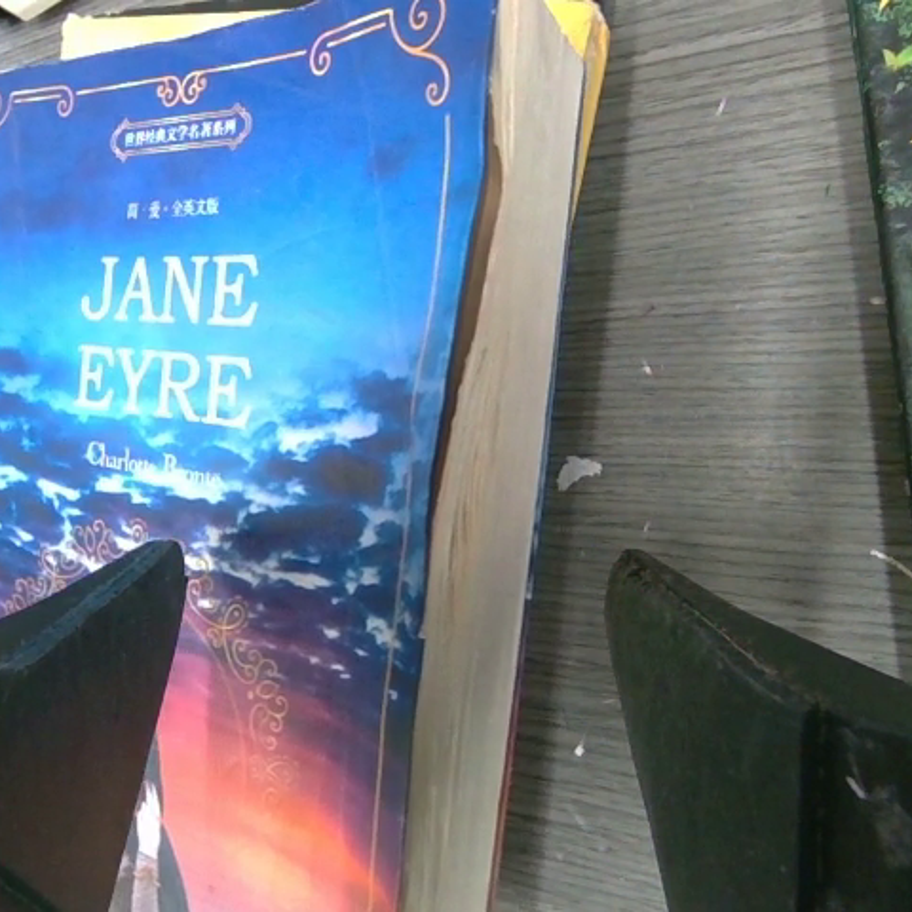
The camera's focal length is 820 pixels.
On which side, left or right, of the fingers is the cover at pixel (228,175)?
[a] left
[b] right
[a] left
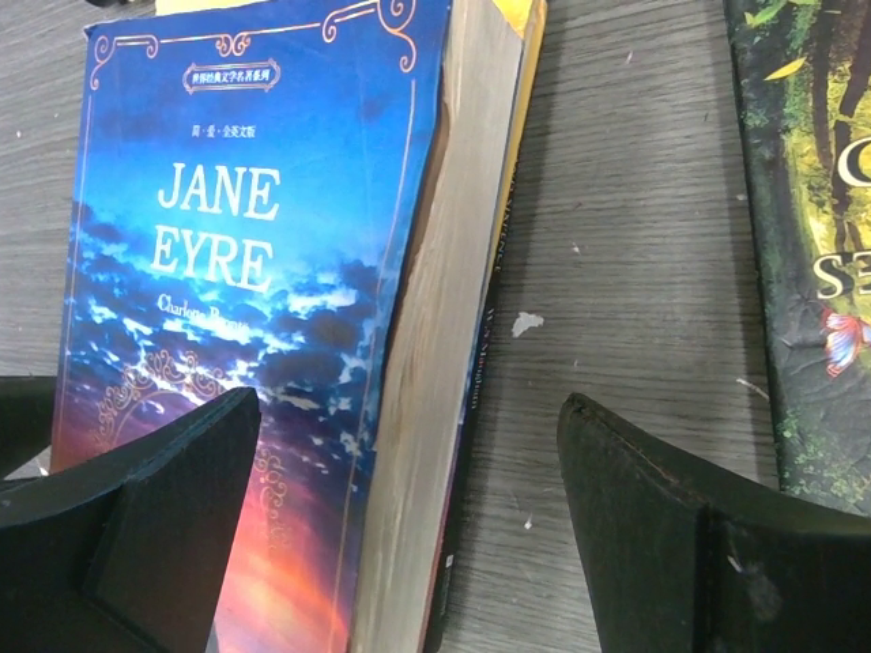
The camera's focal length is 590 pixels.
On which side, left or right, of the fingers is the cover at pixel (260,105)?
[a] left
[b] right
[a] left
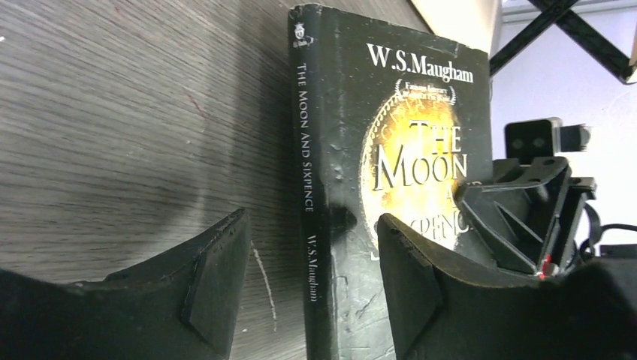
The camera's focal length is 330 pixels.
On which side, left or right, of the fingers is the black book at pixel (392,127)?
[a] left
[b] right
[b] right
